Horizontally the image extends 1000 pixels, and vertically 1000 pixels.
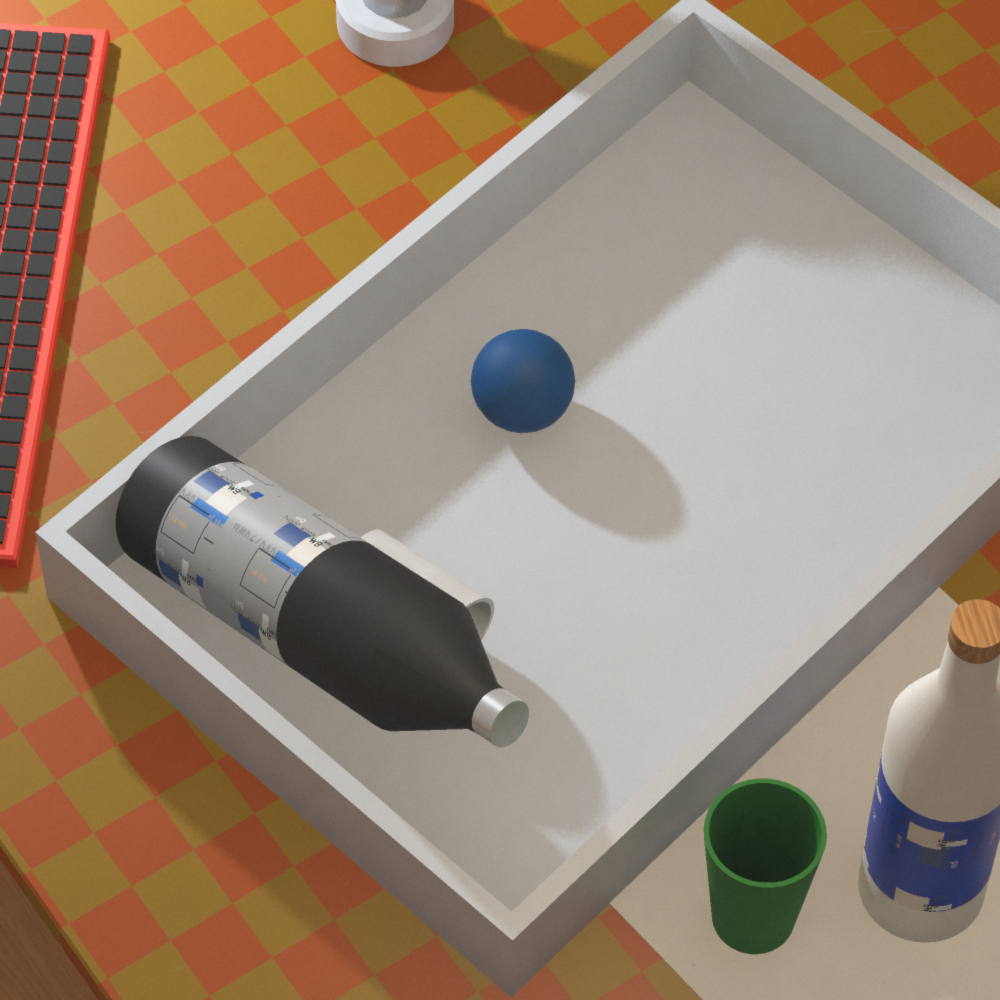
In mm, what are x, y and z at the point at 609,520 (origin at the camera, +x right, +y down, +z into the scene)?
(69, 13, 2370)

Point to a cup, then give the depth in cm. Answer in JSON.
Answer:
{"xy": [762, 850], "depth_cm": 220.2}

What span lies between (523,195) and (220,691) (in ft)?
1.473

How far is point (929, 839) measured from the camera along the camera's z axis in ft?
6.910

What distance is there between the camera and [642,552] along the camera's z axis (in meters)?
2.357

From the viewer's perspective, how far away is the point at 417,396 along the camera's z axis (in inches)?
95.32

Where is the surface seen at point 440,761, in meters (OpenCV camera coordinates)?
(-0.036, 0.159, 2.273)

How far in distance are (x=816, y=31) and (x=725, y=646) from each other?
0.507m

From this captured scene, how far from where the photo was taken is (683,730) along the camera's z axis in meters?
2.286

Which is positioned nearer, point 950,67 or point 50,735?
point 50,735

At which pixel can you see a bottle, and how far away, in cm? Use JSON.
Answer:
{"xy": [312, 593], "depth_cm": 218.5}

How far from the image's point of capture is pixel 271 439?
240.2 cm

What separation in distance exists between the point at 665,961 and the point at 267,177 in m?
0.638

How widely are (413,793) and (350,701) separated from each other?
0.111m

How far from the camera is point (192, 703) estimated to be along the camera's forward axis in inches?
89.28

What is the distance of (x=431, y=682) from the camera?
2.142m

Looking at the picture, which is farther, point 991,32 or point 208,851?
point 991,32

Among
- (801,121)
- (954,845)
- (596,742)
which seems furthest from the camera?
(801,121)

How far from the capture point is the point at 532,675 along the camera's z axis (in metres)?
2.307
